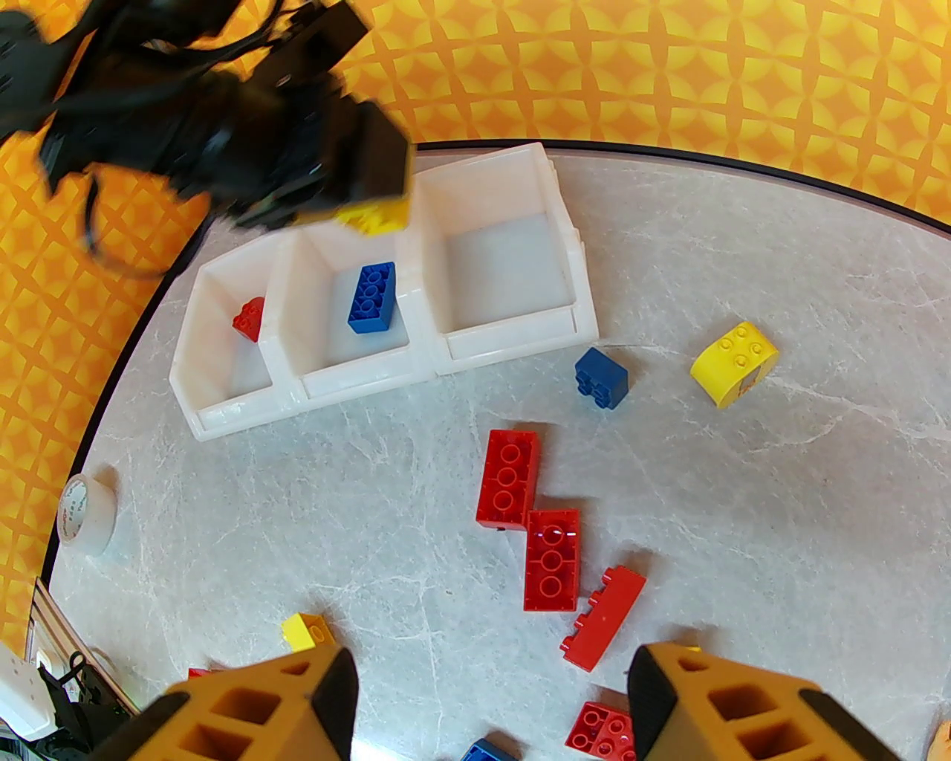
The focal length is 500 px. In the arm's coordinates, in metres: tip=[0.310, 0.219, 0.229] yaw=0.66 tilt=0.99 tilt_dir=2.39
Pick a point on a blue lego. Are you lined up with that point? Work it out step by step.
Blue lego: at (371, 299)
Where the gripper would land if lowered straight down: (564, 652)
Error right in the image: about -0.148 m
Error up in the image: about 0.288 m
Image right, in the arm's axes = (cos(yaw), sin(yaw)) = (cos(0.66), sin(0.66)) = (0.790, 0.613)
Image up, in the arm's axes = (-sin(yaw), cos(yaw)) = (-0.613, 0.790)
Move = error right * image right + error up * image up = -0.148 * (0.790, 0.613) + 0.288 * (-0.613, 0.790) = (-0.293, 0.137) m
New position = tip + move = (0.310, 0.219) + (-0.293, 0.137) = (0.017, 0.356) m
Length of the move = sqrt((-0.293)^2 + 0.137^2) = 0.323 m
Lined up (within 0.02 m)? 0.323 >= 0.02, so no
